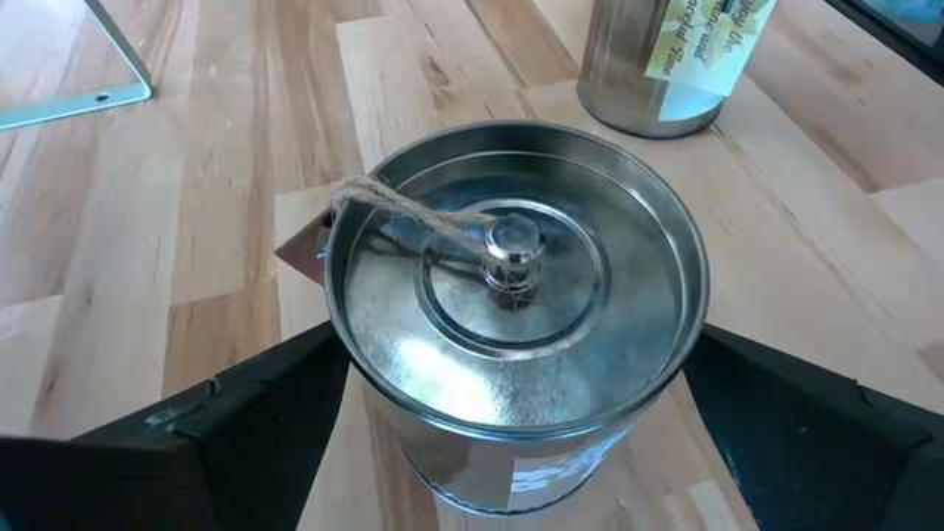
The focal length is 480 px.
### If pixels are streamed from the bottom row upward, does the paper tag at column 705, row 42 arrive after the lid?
yes

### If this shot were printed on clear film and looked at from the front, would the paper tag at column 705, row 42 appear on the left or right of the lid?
right

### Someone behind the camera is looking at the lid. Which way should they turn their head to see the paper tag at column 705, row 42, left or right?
right

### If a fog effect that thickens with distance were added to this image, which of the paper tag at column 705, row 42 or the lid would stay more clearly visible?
the lid

